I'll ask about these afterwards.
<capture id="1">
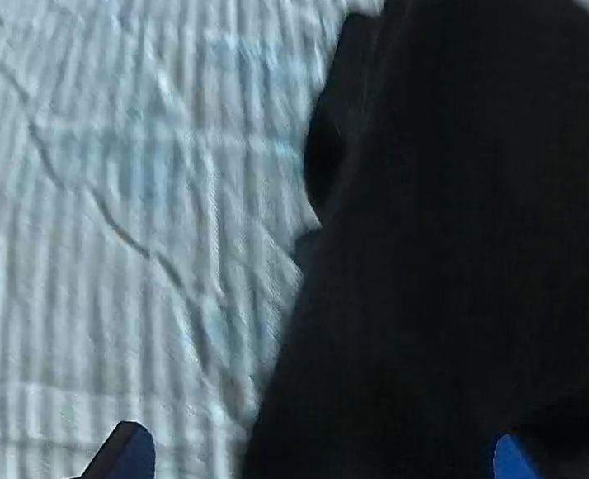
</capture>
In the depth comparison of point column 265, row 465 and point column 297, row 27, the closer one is point column 265, row 465.
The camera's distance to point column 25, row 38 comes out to 20.4 cm.
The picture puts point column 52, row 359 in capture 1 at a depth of 14.9 cm.
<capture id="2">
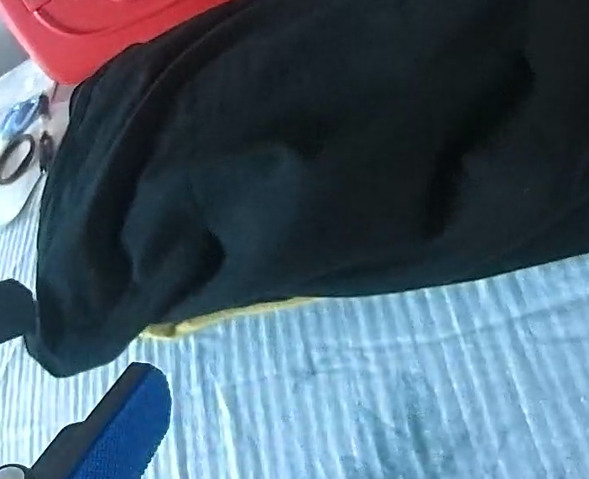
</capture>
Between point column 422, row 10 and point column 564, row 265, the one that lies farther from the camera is point column 564, row 265.
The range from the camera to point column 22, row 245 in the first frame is 16.4 cm.
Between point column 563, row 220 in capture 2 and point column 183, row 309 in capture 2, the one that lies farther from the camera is point column 183, row 309 in capture 2.
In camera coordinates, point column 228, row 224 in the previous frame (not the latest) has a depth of 16.9 cm.
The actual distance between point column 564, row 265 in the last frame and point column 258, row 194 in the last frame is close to 15.4 cm.
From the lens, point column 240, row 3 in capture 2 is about 27.7 cm away.
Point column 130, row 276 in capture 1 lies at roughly 16.1 cm from the camera.
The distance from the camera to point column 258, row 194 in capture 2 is 22.2 cm.
